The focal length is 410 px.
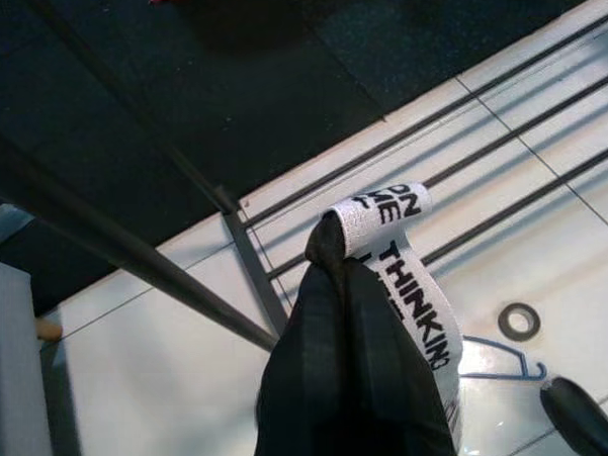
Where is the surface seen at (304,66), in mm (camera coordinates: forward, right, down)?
(953, 0, -378)

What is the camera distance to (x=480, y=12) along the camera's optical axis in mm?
910

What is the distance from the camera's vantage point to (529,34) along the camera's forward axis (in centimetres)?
86.5

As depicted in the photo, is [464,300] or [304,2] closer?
[464,300]

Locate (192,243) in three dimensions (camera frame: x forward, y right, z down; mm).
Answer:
(830, -225, 31)

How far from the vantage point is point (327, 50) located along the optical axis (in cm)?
95.8

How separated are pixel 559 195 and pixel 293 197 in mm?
473

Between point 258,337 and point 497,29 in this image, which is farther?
point 497,29

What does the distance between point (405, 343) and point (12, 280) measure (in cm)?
77.0

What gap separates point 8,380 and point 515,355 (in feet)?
2.395

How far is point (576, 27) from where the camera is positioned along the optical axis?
33.56 inches

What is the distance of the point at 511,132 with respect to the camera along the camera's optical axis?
758mm

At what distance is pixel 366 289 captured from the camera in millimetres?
81

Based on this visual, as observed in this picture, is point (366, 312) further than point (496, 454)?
No

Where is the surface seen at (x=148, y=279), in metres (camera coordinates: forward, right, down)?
(0.237, -0.090, 0.030)

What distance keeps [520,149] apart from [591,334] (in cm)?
34.7

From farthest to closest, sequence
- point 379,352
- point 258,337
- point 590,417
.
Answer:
point 590,417
point 258,337
point 379,352

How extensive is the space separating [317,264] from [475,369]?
2.063 feet

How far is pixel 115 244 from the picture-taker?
20.2 cm

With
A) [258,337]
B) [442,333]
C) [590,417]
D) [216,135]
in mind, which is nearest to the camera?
[442,333]

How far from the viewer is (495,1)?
91.3 cm

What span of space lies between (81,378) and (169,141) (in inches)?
20.16

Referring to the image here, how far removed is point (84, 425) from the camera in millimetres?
728
